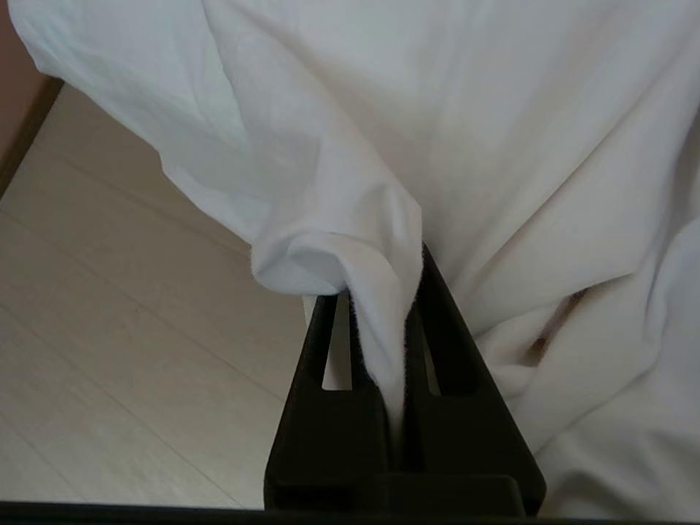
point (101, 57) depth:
410 millimetres
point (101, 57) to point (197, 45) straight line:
129 millimetres
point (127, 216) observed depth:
1063 millimetres
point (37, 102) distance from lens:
1212 millimetres
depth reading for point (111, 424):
949 millimetres
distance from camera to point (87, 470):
952 millimetres
